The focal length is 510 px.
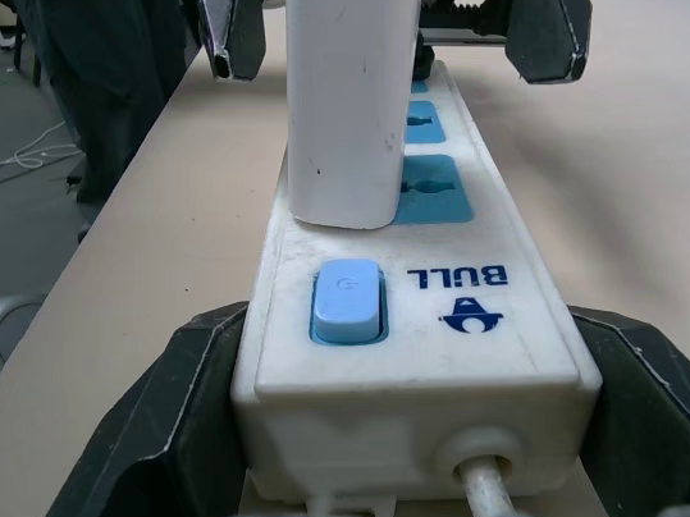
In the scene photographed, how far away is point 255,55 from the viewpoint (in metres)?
0.12

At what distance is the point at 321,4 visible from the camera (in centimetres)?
7.9

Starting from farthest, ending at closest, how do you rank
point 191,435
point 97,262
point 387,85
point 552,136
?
1. point 552,136
2. point 97,262
3. point 387,85
4. point 191,435

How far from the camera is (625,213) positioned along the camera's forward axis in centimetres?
16.9

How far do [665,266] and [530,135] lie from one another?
0.09 meters

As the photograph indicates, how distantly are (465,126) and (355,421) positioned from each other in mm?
96

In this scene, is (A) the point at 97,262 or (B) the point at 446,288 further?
(A) the point at 97,262

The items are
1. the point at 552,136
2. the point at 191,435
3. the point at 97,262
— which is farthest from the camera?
the point at 552,136

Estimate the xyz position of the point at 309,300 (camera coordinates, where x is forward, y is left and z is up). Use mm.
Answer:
(85, 6, -7)

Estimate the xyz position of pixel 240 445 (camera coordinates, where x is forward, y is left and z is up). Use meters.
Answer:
(0.077, 0.016, -0.029)

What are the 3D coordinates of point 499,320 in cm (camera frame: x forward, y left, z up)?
(7.9, -2.5, -1.0)

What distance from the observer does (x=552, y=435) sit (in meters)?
0.07

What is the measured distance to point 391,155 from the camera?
0.09 metres

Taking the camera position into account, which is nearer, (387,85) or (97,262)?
(387,85)

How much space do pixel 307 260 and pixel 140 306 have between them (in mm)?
69

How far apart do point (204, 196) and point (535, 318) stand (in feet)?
0.46

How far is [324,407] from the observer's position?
72mm

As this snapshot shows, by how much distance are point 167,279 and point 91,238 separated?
0.04 m

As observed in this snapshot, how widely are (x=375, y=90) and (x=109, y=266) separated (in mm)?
108

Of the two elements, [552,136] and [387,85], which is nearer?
[387,85]

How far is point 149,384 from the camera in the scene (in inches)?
2.69

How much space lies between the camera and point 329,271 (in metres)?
0.09

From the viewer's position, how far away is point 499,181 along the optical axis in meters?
0.12
